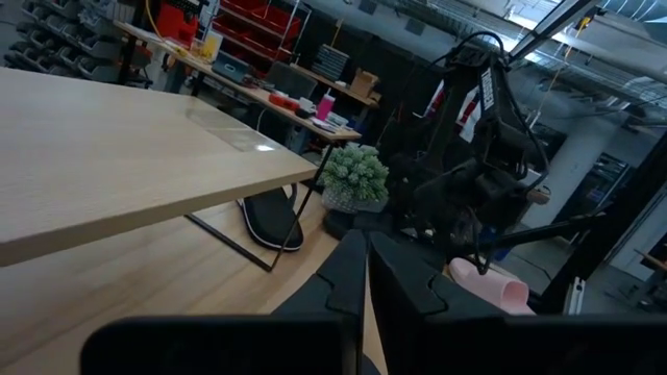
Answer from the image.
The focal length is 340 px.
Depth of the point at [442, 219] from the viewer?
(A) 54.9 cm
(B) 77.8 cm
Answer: A
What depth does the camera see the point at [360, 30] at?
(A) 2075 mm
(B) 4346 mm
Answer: B
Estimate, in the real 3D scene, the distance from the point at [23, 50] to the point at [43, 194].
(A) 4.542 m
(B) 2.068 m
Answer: A
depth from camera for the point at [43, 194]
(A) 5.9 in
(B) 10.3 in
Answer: A
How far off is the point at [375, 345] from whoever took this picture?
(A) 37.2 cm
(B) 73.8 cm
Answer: A
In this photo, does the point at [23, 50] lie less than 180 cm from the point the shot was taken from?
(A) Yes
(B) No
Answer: B
